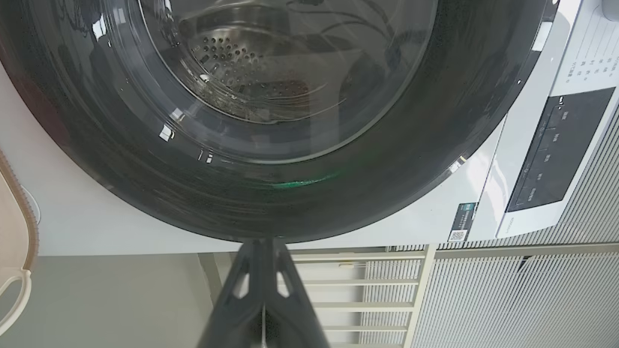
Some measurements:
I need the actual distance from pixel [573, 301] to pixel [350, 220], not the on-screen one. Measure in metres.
I'd say 2.114 m.
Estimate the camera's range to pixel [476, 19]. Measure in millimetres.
I'd estimate 336 mm.
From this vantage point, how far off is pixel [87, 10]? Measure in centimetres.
About 31.7 cm from the camera.
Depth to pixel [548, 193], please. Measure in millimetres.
About 497 mm.
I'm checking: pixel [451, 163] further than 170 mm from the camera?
yes
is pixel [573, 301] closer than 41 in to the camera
no
